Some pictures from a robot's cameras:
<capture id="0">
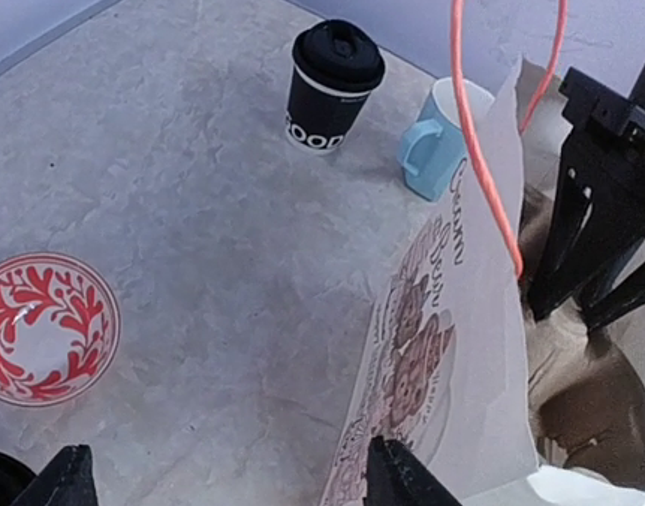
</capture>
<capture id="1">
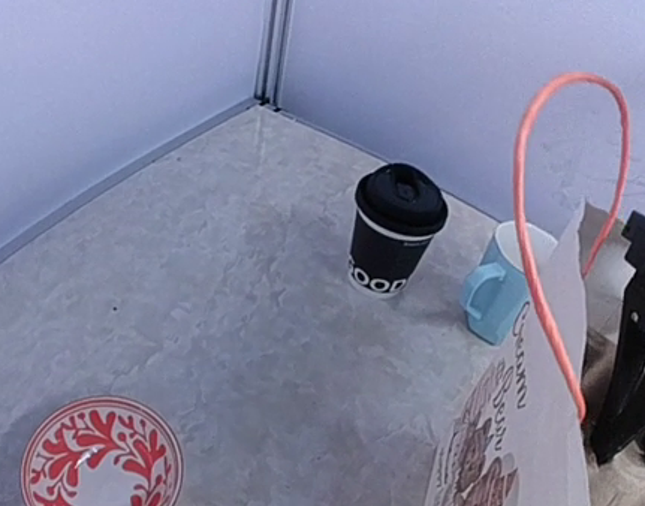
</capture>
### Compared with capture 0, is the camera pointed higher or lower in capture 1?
higher

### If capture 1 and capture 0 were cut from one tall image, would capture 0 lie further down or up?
down

